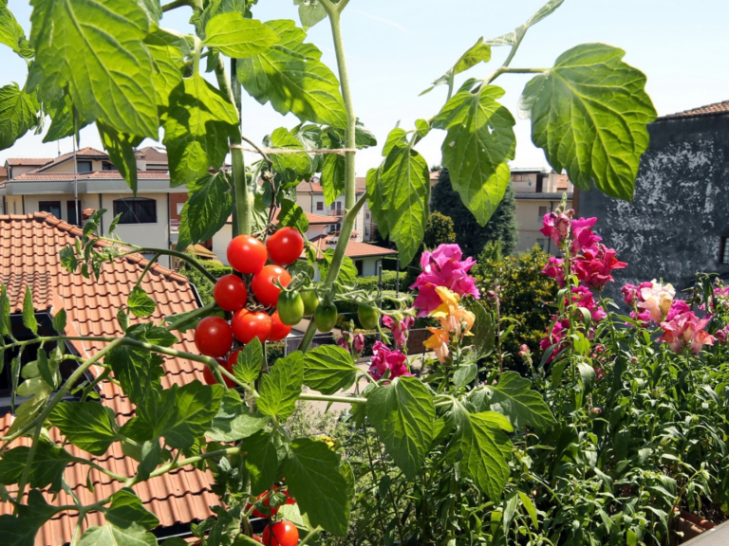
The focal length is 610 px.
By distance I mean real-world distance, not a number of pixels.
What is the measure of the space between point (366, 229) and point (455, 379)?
42067 millimetres

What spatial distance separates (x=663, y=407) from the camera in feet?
6.09

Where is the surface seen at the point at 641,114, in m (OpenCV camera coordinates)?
(0.24, -0.14, 0.54)

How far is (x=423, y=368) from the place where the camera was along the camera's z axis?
1662 mm

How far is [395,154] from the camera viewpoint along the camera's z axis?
63 cm

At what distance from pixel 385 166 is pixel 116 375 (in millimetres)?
377

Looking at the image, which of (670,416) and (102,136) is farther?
(670,416)

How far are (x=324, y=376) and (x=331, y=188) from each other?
1.01 feet

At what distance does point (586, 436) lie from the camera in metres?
1.56

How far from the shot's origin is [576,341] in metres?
1.62

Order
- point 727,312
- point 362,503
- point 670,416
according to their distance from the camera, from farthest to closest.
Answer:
point 727,312 > point 670,416 > point 362,503

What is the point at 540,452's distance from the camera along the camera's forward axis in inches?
62.9

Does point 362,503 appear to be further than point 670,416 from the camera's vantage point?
No

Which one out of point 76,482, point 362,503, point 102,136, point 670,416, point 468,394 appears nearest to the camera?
point 102,136

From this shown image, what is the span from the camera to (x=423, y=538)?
1326mm

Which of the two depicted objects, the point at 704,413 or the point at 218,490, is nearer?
the point at 218,490

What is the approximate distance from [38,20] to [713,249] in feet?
49.6

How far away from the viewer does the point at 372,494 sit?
1449 millimetres

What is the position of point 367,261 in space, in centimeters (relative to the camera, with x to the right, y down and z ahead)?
(13, -54, 2806)

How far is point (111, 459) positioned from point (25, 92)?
418cm

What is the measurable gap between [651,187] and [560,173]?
593 inches

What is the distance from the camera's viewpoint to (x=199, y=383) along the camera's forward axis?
558 mm

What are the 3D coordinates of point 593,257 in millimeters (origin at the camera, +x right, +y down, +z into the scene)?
(703, -48, 1930)
